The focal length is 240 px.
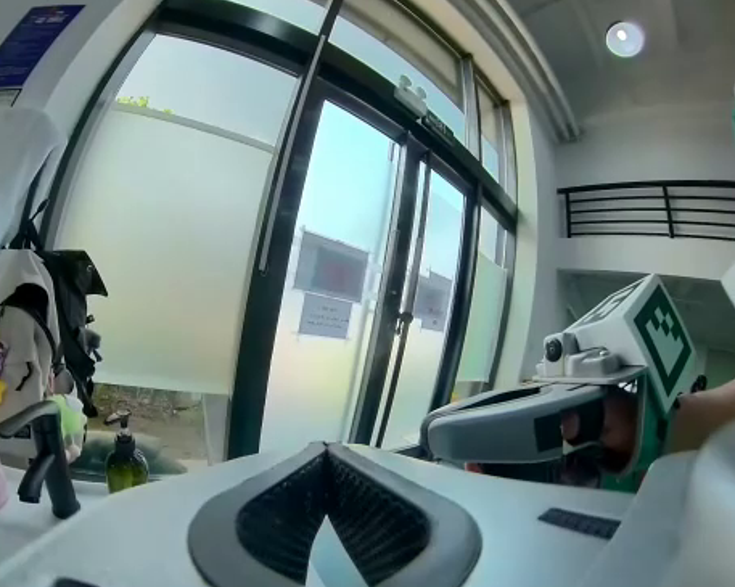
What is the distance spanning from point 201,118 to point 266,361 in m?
1.218

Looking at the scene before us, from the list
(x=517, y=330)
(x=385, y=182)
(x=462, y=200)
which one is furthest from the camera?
(x=517, y=330)

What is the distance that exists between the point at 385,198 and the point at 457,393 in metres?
1.892

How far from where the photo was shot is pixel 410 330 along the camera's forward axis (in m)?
1.679

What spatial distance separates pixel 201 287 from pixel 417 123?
1.757 metres

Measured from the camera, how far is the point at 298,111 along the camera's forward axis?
1.060 metres

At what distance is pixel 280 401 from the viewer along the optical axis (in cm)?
110.9

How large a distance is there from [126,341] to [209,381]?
41.2 cm

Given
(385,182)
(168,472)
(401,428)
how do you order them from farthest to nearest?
(401,428)
(385,182)
(168,472)

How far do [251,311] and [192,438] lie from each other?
806 mm

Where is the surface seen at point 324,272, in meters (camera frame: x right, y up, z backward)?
(-0.223, 0.112, -1.252)

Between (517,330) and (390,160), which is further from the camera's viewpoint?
(517,330)

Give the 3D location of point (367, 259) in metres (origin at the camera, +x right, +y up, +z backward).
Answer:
(0.002, 0.197, -1.426)

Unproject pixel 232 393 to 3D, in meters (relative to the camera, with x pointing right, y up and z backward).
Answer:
(-0.601, -0.446, -0.923)

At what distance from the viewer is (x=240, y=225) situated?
1.005 metres

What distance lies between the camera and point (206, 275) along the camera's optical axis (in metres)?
0.912

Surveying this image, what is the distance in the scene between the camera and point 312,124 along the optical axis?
1.184 m

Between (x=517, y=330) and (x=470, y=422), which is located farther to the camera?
(x=517, y=330)

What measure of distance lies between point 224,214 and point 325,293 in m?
0.627

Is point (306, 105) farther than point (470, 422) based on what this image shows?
Yes

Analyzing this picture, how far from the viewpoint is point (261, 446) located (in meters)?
1.038

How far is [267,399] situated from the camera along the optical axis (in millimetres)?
1065

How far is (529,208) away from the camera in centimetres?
260.9
